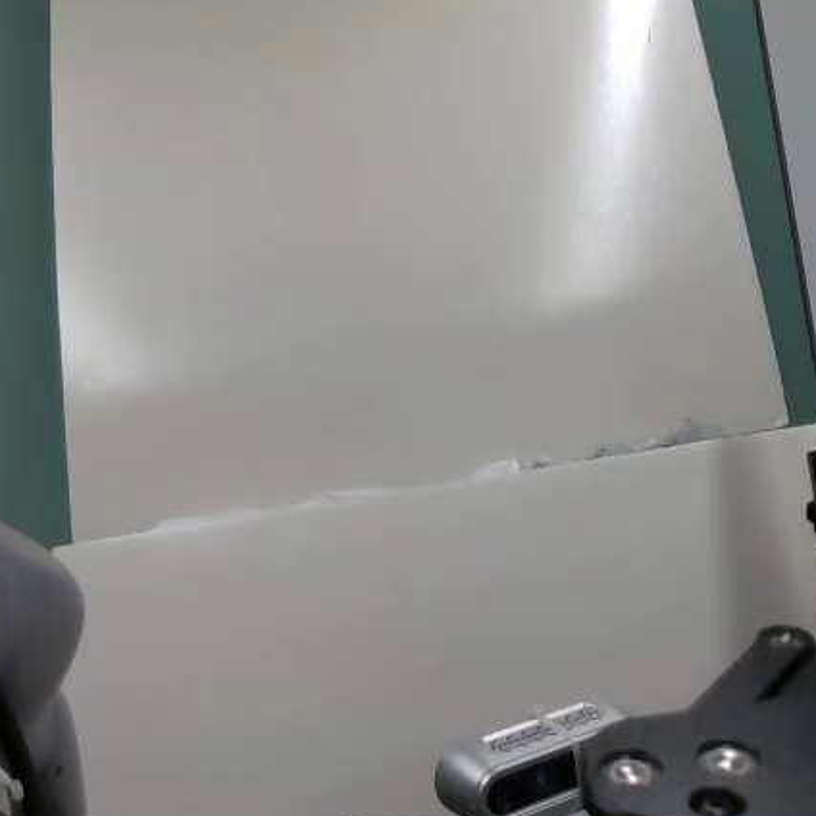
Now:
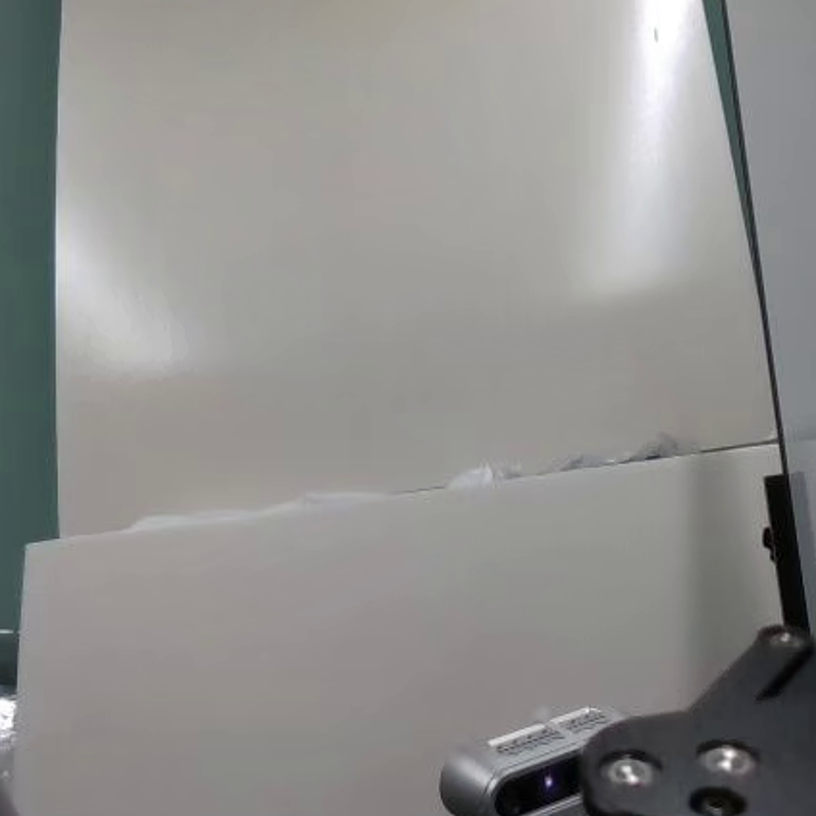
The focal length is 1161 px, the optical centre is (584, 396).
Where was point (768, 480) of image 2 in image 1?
[812, 455]
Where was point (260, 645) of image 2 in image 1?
[296, 644]
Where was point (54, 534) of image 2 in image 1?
[68, 539]
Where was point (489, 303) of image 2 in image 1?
[498, 302]
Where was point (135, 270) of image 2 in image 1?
[138, 279]
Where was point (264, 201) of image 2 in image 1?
[266, 207]
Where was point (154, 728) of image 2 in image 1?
[193, 731]
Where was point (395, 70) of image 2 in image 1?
[392, 76]
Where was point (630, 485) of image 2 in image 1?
[658, 472]
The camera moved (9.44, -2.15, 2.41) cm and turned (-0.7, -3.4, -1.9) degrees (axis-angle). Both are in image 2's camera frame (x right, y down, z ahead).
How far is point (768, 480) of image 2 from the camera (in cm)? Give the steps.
Match in image 1: (812, 455)
Lens distortion: small
With the camera's turn undone = (812, 455) rotated by (0.7, 3.4, 1.9) degrees = (882, 450)
Parallax in x = 882 − 768 = 114 px
Pixels from centre = 882 − 584 = 298 px
Depth = (focal length × move right − pixels from centre × move ahead) / parallax = (1161 × 9.44 − 298 × 2.41) / 114 = (10959.84 − 718.18) / 114 = 10241.66 / 114 = 89.8 cm
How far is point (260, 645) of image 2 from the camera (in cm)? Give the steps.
Match in image 1: (296, 644)
Lens distortion: small
With the camera's turn undone = (296, 644) rotated by (0.7, 3.4, 1.9) degrees = (361, 618)
Parallax in x = 361 − 260 = 101 px
Pixels from centre = 361 − 584 = -223 px
Depth = (focal length × move right − pixels from centre × move ahead) / parallax = (1161 × 9.44 − (-223) × 2.41) / 101 = (10959.84 − (-537.43)) / 101 = 11497.27 / 101 = 113.8 cm
